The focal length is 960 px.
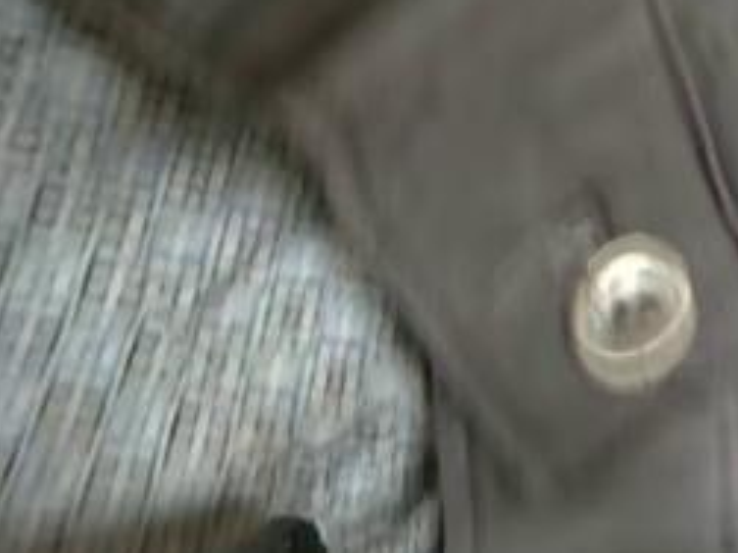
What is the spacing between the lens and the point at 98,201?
103 mm

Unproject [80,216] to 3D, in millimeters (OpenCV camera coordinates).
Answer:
(-27, -6, 103)

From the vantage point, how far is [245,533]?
0.376 ft

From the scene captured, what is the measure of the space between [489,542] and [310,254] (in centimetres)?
4.6

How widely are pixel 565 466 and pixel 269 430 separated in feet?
0.135

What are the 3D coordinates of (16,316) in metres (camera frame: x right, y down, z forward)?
(-0.033, 0.004, 0.102)

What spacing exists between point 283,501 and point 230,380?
0.016 meters

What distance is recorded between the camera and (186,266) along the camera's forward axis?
0.352ft

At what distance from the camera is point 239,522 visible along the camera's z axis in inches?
4.49

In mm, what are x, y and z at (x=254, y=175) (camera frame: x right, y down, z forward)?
(-12, -11, 109)

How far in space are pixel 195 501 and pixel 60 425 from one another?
0.016m

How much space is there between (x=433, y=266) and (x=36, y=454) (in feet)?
0.152

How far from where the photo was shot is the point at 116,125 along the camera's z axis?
0.337ft

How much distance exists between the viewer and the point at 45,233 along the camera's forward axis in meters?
0.102

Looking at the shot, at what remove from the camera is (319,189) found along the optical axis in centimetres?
11.3

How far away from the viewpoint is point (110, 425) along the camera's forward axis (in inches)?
4.24

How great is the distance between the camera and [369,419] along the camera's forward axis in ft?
0.387
